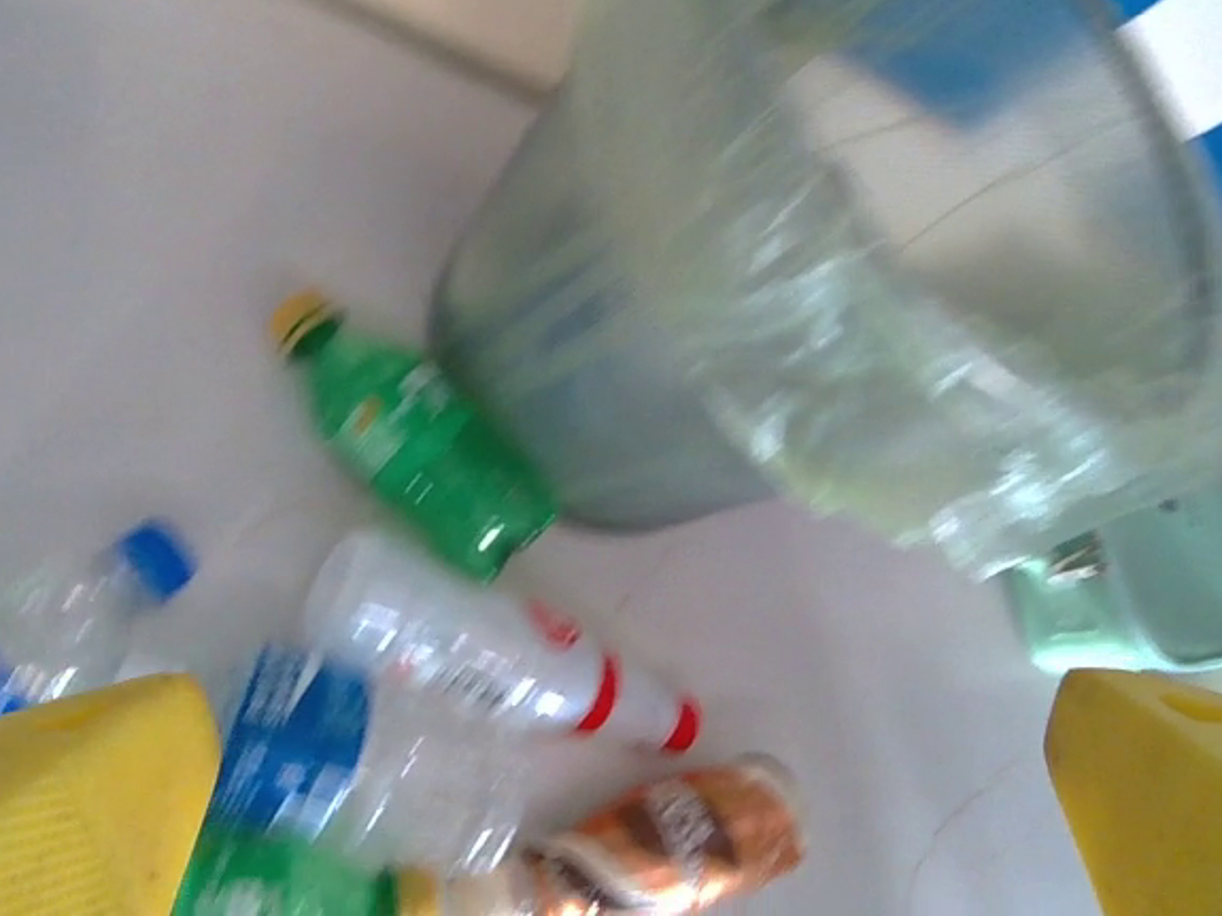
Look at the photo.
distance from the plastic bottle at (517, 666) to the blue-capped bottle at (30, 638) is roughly 0.18 m
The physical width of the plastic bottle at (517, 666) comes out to 0.05 m.
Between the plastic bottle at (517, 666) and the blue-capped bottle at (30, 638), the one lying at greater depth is the plastic bottle.
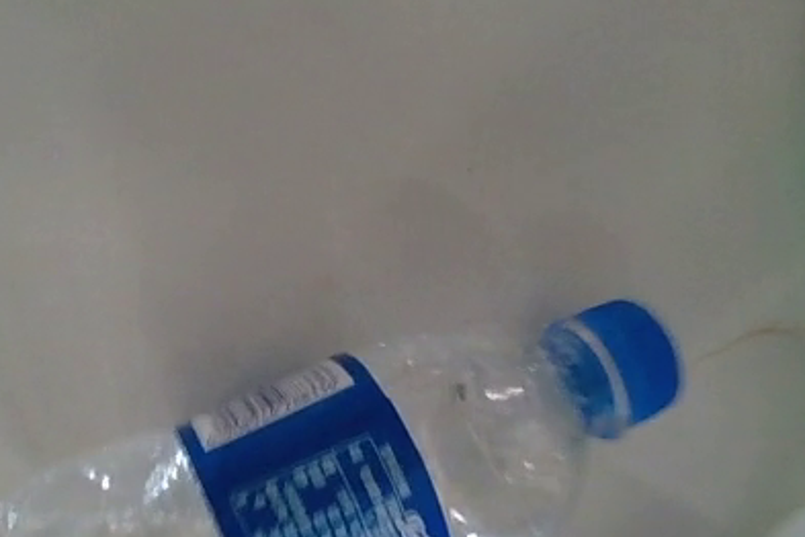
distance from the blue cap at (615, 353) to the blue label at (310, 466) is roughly 0.08 m
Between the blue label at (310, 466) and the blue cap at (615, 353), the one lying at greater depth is the blue cap.
